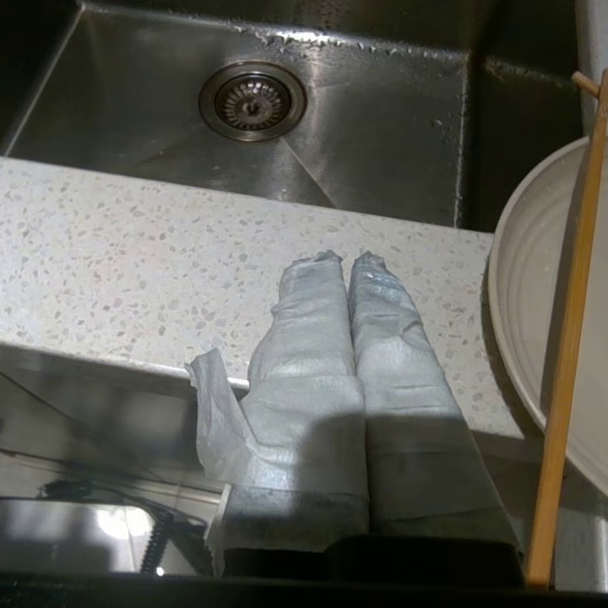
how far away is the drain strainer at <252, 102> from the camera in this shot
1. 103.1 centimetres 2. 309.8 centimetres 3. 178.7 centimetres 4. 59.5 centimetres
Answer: 4. 59.5 centimetres
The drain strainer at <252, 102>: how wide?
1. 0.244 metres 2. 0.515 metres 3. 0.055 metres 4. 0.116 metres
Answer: 4. 0.116 metres
